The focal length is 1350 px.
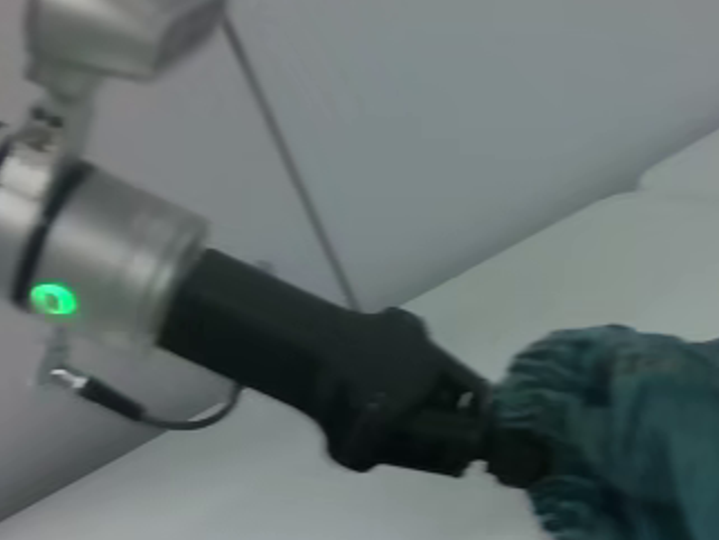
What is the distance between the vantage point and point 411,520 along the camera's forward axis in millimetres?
591

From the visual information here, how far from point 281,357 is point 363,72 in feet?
1.292

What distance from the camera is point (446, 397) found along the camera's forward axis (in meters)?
0.484

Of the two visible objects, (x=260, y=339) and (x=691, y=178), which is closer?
(x=260, y=339)

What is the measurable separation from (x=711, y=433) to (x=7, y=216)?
0.256 m

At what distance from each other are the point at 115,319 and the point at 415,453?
0.372ft

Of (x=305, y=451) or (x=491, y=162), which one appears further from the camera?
(x=491, y=162)

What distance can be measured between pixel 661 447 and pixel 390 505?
6.43 inches

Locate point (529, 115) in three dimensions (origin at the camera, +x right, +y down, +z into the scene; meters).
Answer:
(0.109, -0.098, 0.870)

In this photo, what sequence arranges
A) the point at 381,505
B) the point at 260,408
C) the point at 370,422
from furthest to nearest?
the point at 260,408
the point at 381,505
the point at 370,422

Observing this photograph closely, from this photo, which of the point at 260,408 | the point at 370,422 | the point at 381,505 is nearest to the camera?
the point at 370,422

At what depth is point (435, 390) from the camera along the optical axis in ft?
1.571

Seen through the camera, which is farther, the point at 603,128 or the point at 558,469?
the point at 603,128

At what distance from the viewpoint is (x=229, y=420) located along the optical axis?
0.816 m

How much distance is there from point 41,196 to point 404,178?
430mm

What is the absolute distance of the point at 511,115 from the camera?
866mm

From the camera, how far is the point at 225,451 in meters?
0.767

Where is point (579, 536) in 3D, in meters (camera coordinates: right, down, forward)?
(0.082, 0.100, 0.500)

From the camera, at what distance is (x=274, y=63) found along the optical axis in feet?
2.650

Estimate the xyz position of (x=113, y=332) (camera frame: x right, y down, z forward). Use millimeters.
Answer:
(-83, 21, 462)

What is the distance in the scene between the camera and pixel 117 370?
0.834m

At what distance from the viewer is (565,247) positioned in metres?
0.848

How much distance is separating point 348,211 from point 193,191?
98 millimetres
